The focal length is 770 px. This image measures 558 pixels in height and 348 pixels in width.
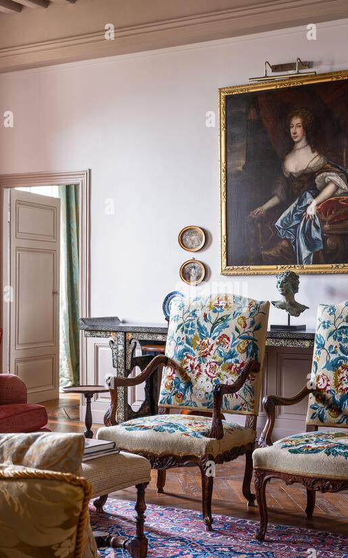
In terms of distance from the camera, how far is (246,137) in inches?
243

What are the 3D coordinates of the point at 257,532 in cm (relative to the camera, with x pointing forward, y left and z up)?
(361, -40, -122)

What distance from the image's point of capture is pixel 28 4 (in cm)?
700

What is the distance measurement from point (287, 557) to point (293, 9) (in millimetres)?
4129

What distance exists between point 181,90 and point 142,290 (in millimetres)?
1721

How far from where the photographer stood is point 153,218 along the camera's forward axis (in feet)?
21.8

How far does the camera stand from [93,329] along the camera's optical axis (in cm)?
623

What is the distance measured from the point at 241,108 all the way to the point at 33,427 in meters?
3.16

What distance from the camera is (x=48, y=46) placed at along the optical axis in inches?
278

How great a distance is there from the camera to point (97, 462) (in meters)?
3.10

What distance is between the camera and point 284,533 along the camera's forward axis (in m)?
3.64

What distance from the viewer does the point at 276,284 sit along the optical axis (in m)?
5.99

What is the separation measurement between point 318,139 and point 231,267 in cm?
120

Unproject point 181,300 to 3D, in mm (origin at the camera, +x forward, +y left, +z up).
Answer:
(4531, -44, -130)

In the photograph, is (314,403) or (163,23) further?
(163,23)

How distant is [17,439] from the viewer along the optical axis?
1488 millimetres

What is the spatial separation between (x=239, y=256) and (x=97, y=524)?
293cm

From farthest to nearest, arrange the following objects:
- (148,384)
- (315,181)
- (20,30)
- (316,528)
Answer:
(20,30)
(315,181)
(148,384)
(316,528)

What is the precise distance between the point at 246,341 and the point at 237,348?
2.5 inches

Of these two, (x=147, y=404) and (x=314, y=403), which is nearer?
(x=314, y=403)

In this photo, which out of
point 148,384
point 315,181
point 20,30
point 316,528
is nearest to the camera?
point 316,528

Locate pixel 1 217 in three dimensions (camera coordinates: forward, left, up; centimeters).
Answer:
(762, 167, 59)
